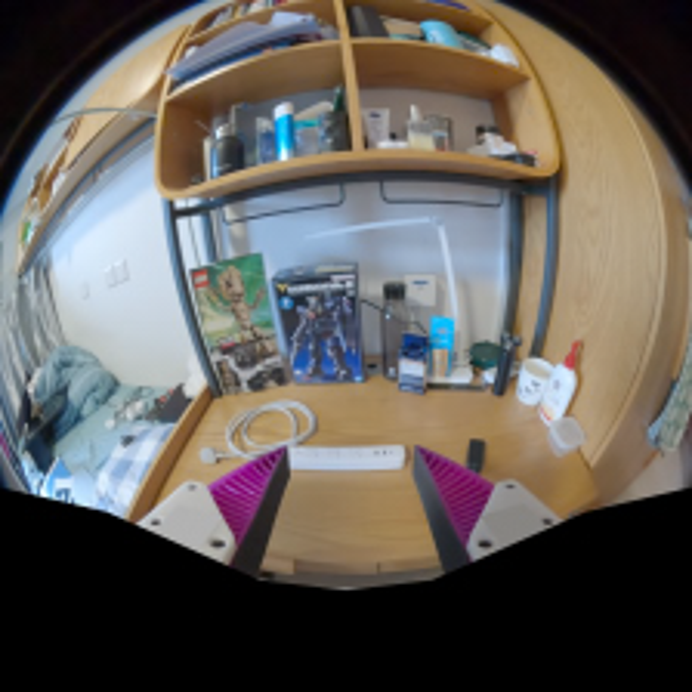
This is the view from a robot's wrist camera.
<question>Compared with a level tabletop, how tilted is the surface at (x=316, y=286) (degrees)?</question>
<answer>88</answer>
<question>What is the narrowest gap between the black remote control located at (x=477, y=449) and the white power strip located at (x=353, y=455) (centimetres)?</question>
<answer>11.8</answer>
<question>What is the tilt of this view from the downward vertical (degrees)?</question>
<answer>62</answer>
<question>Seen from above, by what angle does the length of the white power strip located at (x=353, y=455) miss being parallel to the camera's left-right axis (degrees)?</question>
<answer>4</answer>
